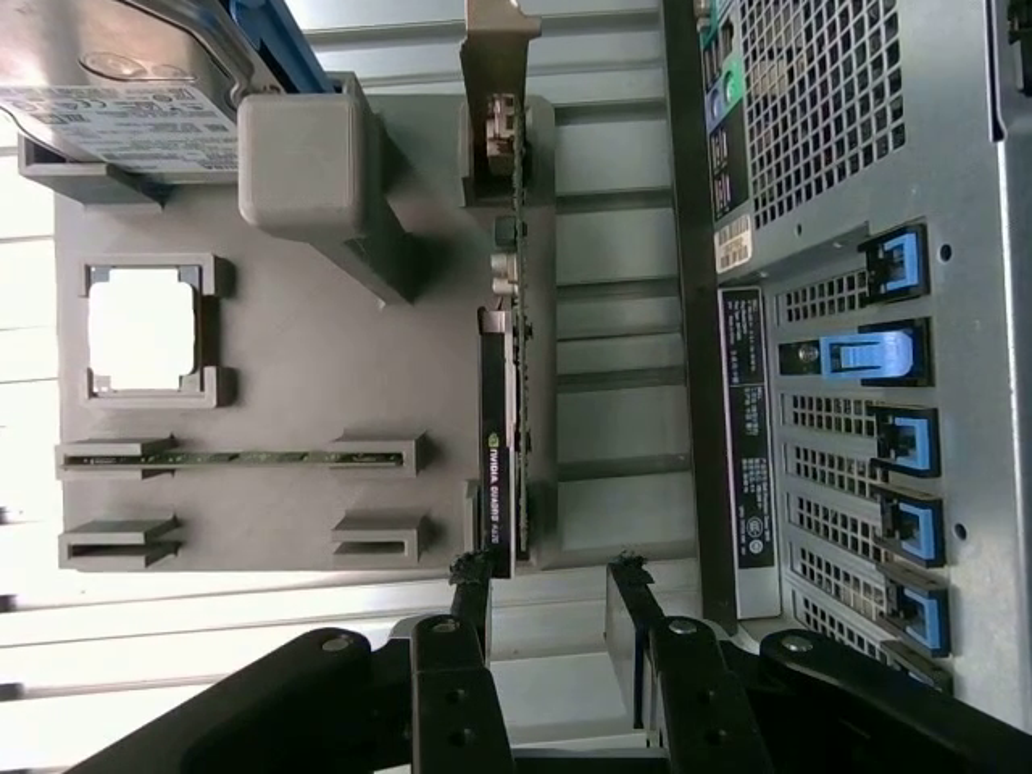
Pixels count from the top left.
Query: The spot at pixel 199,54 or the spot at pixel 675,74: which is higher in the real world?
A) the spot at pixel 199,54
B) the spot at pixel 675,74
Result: A) the spot at pixel 199,54
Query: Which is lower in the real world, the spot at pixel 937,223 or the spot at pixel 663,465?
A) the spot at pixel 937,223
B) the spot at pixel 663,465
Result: B) the spot at pixel 663,465
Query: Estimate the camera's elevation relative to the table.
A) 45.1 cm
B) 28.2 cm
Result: B) 28.2 cm
